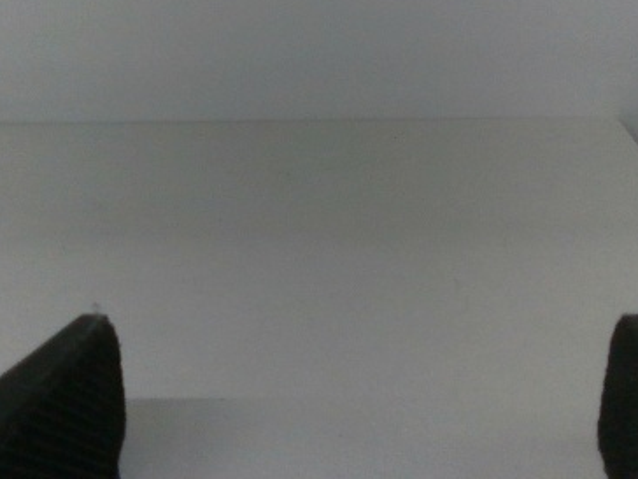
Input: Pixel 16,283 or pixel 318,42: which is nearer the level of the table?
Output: pixel 16,283
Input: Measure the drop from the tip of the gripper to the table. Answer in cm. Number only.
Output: 18.5
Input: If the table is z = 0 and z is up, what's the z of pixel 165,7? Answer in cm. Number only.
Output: 9.5
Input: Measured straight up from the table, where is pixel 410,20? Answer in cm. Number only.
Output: 8.4
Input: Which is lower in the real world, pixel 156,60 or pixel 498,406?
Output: pixel 498,406
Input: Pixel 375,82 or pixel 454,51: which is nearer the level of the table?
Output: pixel 375,82
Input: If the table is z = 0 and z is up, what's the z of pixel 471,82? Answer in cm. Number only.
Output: 3.1
